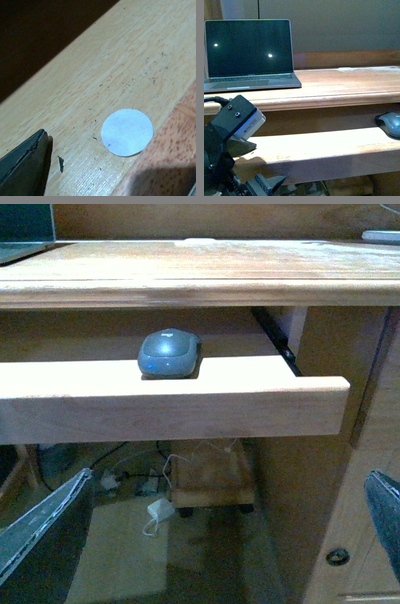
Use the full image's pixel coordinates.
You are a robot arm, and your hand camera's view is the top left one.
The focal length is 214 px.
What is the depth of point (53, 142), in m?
0.106
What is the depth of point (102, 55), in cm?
13.1
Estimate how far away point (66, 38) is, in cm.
14.4
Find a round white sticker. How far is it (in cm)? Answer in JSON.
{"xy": [126, 132], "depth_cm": 10.2}
